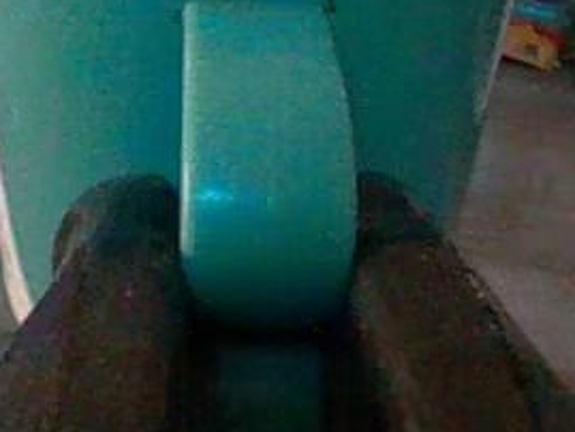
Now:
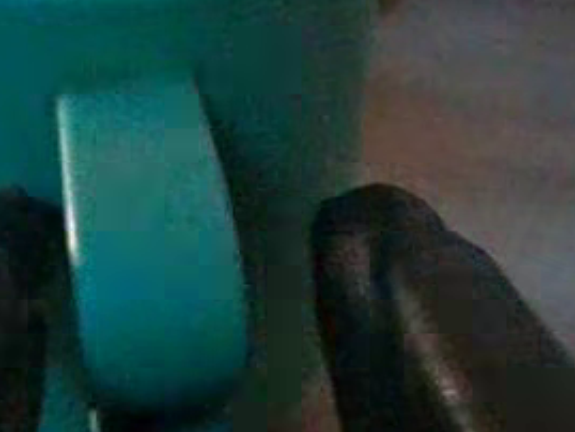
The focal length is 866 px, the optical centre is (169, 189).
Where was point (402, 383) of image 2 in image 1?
on the gripper
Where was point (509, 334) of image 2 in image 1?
on the gripper
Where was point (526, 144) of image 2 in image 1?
hidden
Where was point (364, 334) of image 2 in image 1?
on the gripper
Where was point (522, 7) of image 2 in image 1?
hidden
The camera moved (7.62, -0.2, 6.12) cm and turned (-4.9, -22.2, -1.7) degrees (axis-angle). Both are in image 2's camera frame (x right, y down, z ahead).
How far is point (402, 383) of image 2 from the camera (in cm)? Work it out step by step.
Same point in image 1: it moves with the camera, so can't triangulate
Depth by eye ≈ 7.0 cm
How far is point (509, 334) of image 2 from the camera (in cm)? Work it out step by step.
Same point in image 1: it moves with the camera, so can't triangulate
Depth by eye ≈ 6.7 cm
